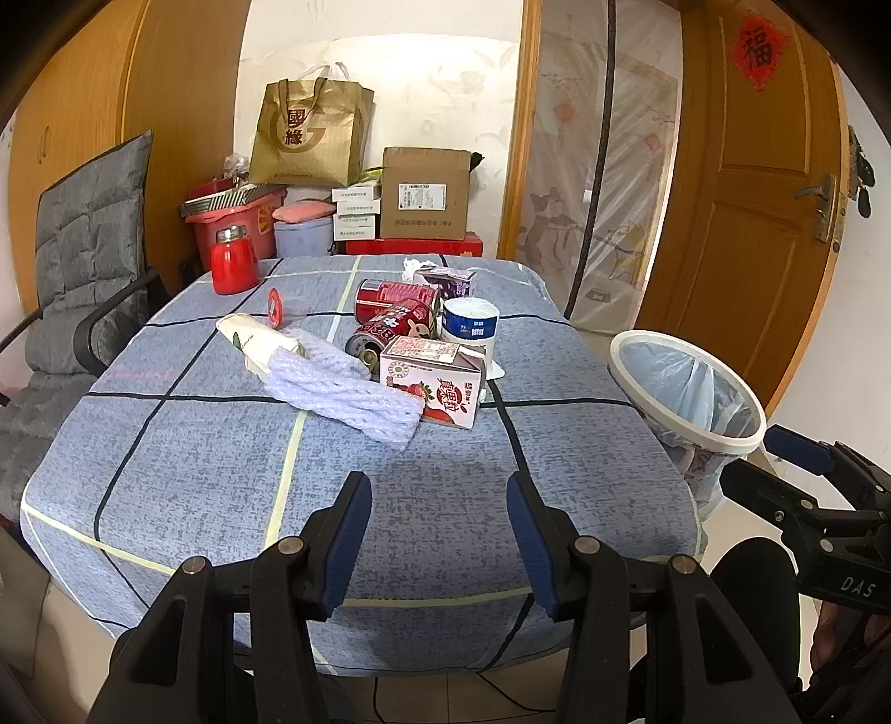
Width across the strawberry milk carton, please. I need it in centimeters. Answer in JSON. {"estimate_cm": 7.2}
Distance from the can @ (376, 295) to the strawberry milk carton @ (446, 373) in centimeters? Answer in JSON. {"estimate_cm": 16.4}
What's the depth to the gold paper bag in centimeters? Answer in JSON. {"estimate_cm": 62.1}
